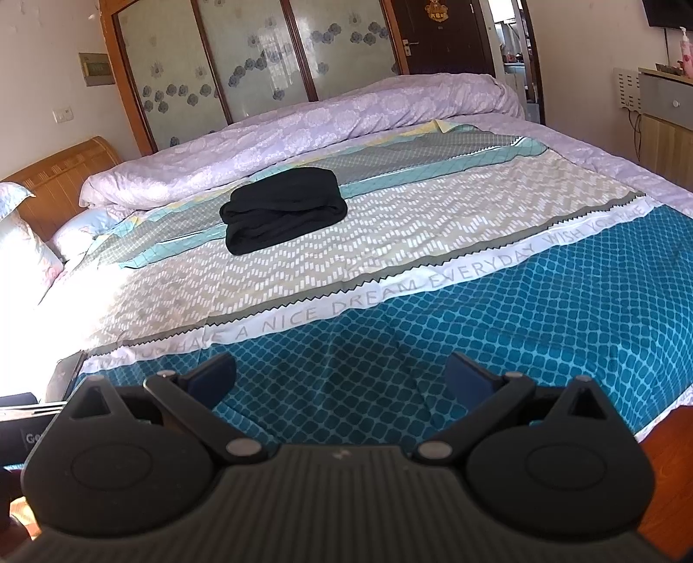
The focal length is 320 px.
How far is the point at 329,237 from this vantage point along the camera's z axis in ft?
1.609

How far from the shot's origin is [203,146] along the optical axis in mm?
1404

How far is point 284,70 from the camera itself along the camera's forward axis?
197.2 centimetres

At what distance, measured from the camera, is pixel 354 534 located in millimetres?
36

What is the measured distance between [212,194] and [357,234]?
693mm

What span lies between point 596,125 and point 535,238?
172.3 cm

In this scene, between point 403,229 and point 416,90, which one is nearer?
point 403,229

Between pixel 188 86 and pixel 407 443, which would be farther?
pixel 188 86

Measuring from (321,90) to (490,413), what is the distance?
2.453 metres

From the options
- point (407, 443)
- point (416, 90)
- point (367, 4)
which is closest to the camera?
point (407, 443)

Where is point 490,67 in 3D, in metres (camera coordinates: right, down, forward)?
(1.356, -1.890, 2.200)

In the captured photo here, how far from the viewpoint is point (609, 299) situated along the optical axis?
0.231 meters

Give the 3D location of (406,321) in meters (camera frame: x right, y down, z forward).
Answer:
(0.062, 0.039, 0.293)

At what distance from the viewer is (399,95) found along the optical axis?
1.047 meters

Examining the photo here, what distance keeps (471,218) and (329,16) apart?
224.1 cm

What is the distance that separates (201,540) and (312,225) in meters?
0.501

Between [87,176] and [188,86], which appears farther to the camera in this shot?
[188,86]

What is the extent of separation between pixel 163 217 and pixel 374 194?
2.092 feet

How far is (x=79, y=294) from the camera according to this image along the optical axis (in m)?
0.600

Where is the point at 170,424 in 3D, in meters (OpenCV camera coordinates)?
(-0.043, 0.037, 0.068)

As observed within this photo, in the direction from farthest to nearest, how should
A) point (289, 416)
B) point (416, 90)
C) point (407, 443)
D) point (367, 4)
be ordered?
point (367, 4), point (416, 90), point (289, 416), point (407, 443)

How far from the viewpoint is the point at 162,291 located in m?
0.488

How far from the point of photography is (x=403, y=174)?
641 millimetres
